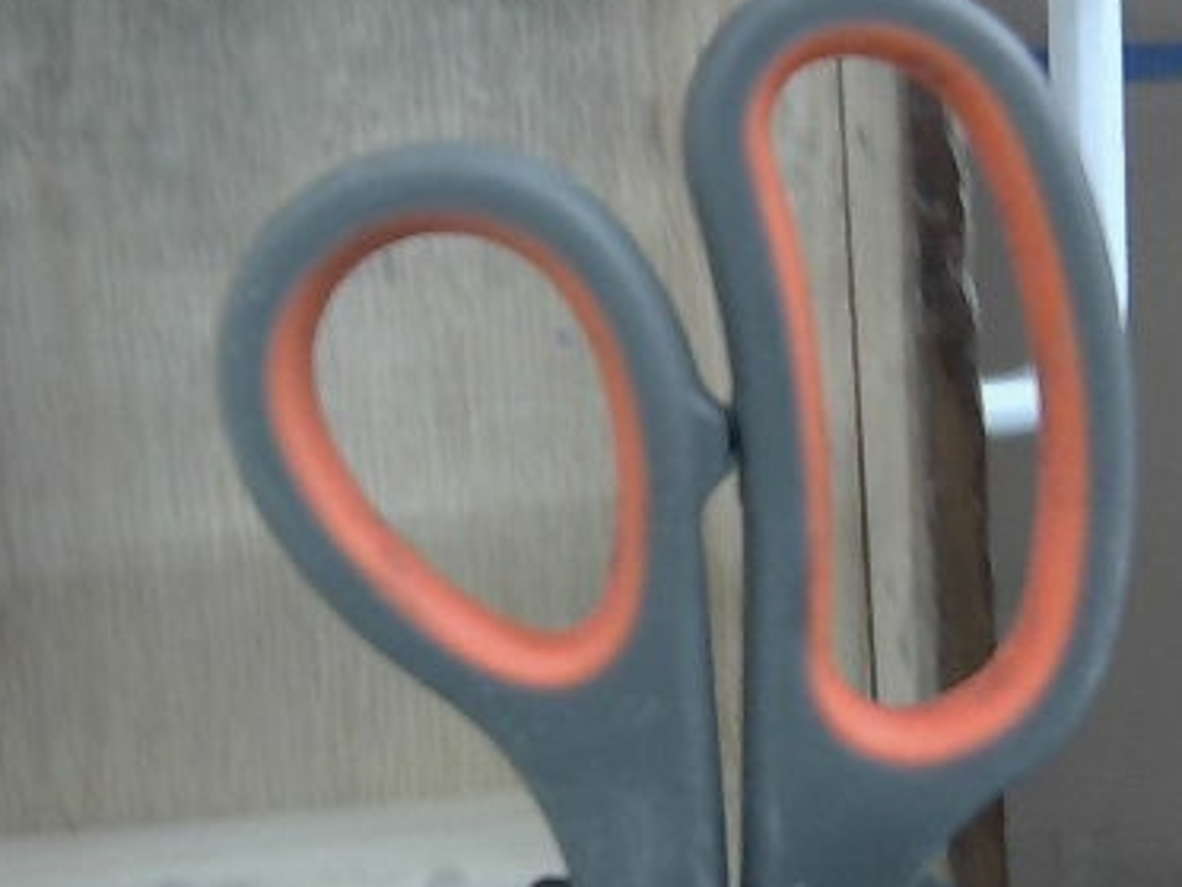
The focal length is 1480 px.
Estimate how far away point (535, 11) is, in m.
0.260
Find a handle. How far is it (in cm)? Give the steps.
Pixel: (859, 790)
Opposite edges: (747, 561), (1125, 534)
Size in pixels = √((1125 − 747)² + (561 − 534)²) = 379 px
True size ≈ 3.6 cm
Depth = focal length × true size ÷ size in pixels = 1480 × 3.6 ÷ 379 = 14.1 cm
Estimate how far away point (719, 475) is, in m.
0.141
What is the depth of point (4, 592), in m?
0.265
